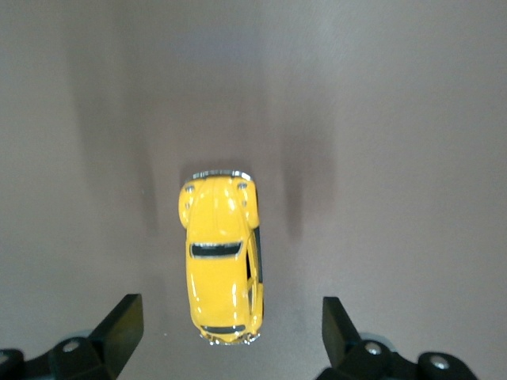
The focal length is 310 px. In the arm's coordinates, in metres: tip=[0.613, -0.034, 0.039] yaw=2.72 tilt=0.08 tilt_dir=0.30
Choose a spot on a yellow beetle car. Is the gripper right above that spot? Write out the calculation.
Yellow beetle car: at (217, 205)
Spot straight below the gripper: (236, 296)
Error right in the picture ~ -0.011 m
Error up in the picture ~ 0.050 m
Picture right, in the arm's axes = (cos(yaw), sin(yaw)) = (cos(2.72), sin(2.72)) = (-0.912, 0.409)
Picture up, in the arm's axes = (-sin(yaw), cos(yaw)) = (-0.409, -0.912)
Move = error right * picture right + error up * picture up = -0.011 * (-0.912, 0.409) + 0.050 * (-0.409, -0.912) = (-0.010, -0.050) m
New position = tip + move = (0.613, -0.034) + (-0.010, -0.050) = (0.603, -0.084) m
Distance to move = sqrt((-0.010)**2 + (-0.050)**2) = 0.051 m
Lined up (within 0.02 m)? 0.051 >= 0.02, so no
